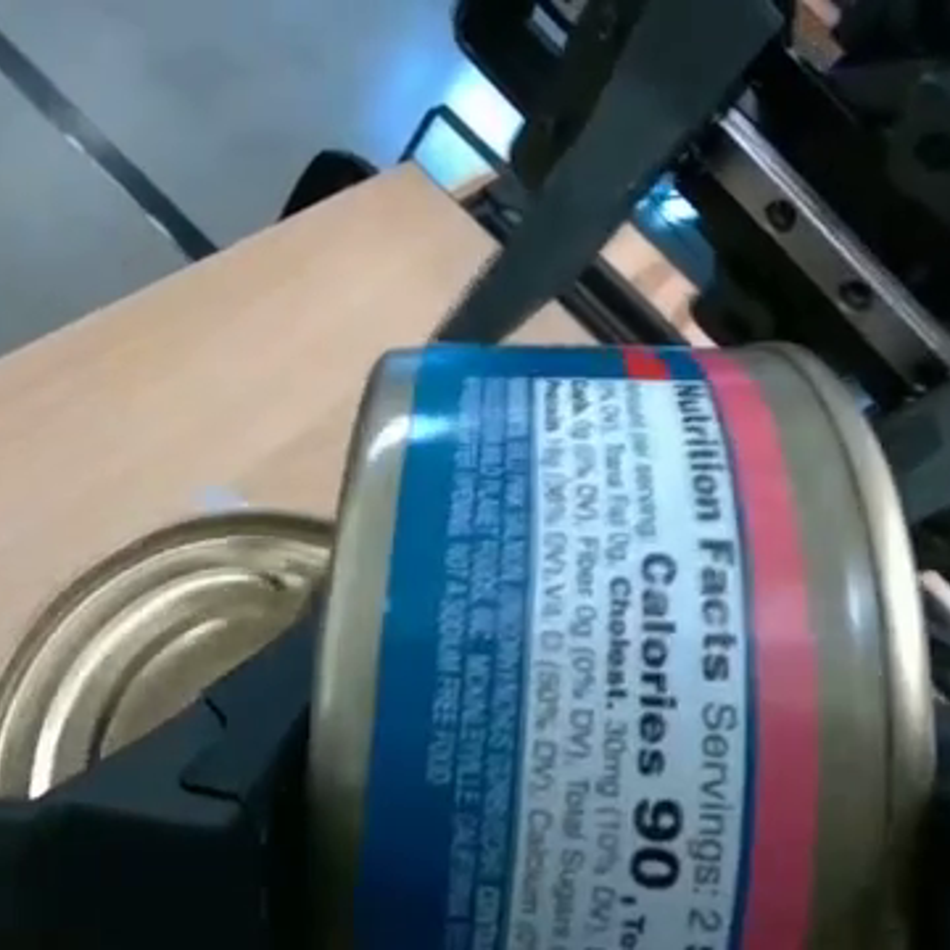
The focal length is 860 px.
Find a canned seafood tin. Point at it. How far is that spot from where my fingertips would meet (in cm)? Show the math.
Where the fingertips would meet: at (525, 633), depth ≈ 11.0 cm
Canned seafood tin: at (624, 724), depth ≈ 6.3 cm
Ahead = object depth - fingertip depth = 6.3 - 11.0 = -4.7 cm
Right of the fingertips ≈ 0.3 cm
Down from the fingertips ≈ -0.1 cm
Distance = √(ahead² + right² + down²) = √((-4.7)² + 0.3² + (-0.1)²) = 4.7 cm
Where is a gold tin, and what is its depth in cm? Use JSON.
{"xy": [856, 597], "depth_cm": 6.4}
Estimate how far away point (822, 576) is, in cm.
6.5
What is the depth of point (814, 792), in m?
0.06
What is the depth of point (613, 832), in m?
0.06
